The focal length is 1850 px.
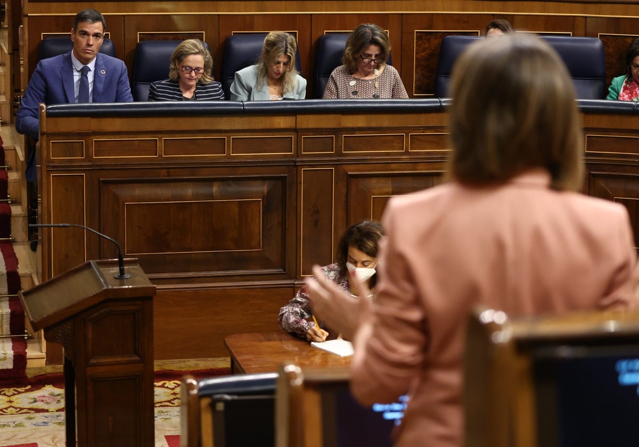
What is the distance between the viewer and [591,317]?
179 cm

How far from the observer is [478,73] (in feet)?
7.35

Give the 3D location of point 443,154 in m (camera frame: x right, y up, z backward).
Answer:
(0.58, 0.32, -8.64)

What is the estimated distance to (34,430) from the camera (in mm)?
6937

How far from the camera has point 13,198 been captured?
1110 cm

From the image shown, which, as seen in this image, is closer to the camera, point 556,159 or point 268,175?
point 556,159

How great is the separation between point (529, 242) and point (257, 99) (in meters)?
7.94

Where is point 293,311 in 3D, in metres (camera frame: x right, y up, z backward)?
(-0.09, -0.30, -6.39)

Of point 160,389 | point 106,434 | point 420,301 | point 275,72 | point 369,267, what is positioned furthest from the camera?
point 275,72

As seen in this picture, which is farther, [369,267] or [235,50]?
[235,50]

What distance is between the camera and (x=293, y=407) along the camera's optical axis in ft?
8.59

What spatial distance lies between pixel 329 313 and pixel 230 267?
556cm

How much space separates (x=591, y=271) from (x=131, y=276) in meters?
3.33

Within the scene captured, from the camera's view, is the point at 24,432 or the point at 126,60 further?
the point at 126,60

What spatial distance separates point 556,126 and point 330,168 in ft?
20.2

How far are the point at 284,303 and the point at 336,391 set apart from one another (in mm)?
5692

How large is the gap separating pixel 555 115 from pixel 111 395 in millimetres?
3158

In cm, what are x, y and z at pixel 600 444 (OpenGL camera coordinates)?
(31, -24, -201)

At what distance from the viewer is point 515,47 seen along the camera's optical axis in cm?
225

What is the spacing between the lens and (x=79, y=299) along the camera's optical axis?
511 centimetres

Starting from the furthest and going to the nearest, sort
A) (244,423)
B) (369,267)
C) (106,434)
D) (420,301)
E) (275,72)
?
(275,72)
(369,267)
(106,434)
(244,423)
(420,301)

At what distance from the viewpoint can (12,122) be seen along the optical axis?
13.5 meters

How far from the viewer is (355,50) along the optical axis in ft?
33.6
